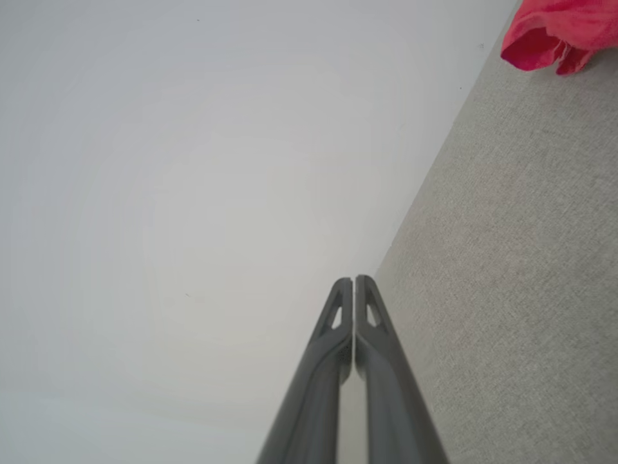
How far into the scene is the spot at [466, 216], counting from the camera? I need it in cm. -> Approximately 26.4 centimetres
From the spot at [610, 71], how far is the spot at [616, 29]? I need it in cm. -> Approximately 4.6 centimetres
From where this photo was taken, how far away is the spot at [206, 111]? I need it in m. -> Approximately 0.560 metres
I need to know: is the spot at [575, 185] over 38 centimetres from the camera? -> No
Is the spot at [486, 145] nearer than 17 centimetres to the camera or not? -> No
